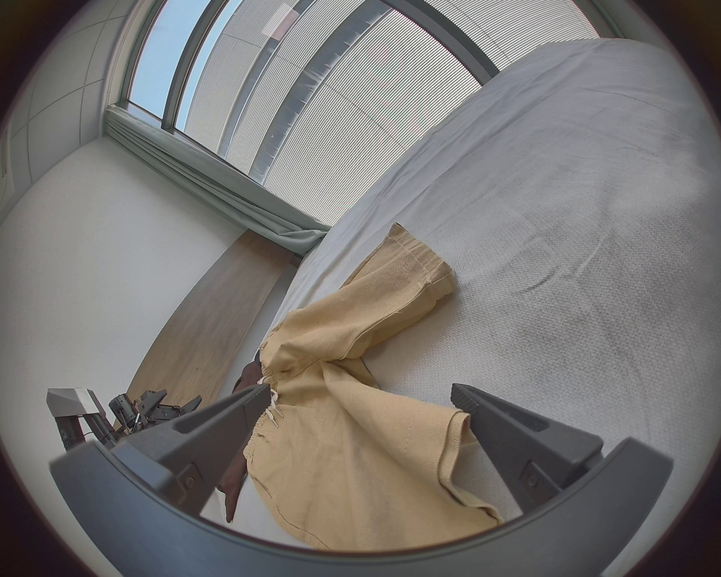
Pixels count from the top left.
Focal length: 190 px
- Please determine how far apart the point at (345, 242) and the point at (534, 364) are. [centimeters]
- approximately 62.3 cm
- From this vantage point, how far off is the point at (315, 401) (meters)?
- approximately 0.244 m
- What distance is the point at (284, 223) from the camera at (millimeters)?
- approximately 1188 mm
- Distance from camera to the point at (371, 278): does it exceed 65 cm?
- no
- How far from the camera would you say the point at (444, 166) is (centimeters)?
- approximately 34.3 cm
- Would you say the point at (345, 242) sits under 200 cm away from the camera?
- yes
